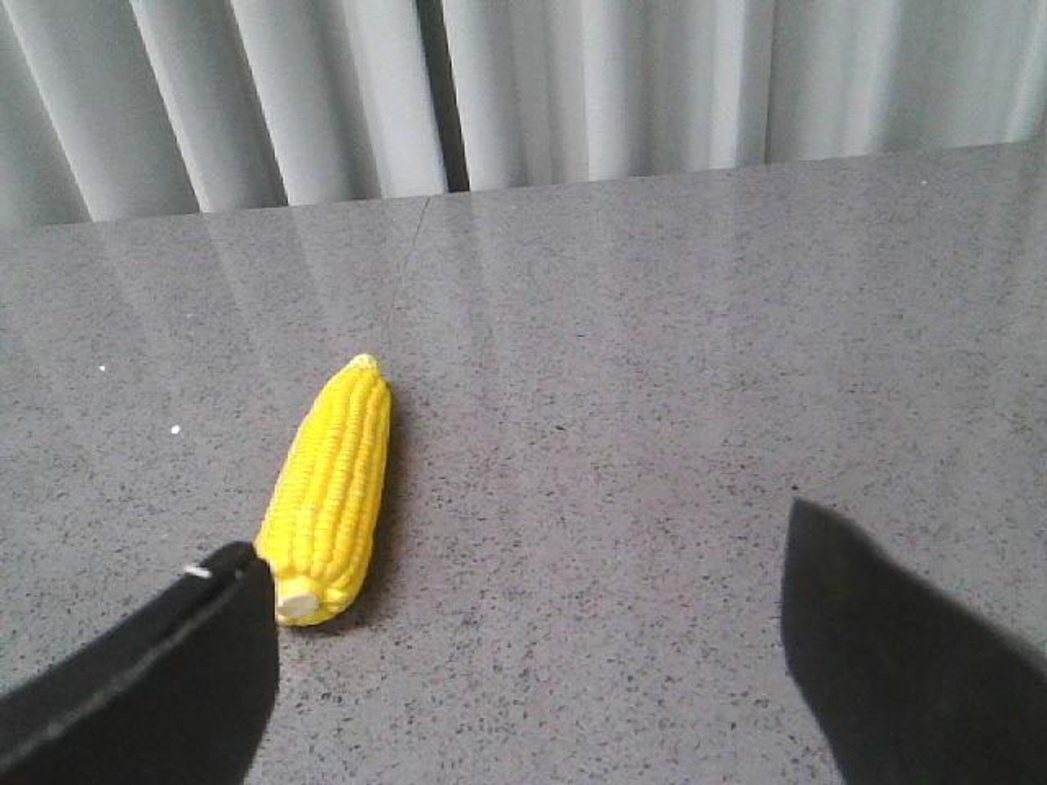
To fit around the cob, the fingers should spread 48 millimeters.
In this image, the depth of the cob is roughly 334 millimeters.
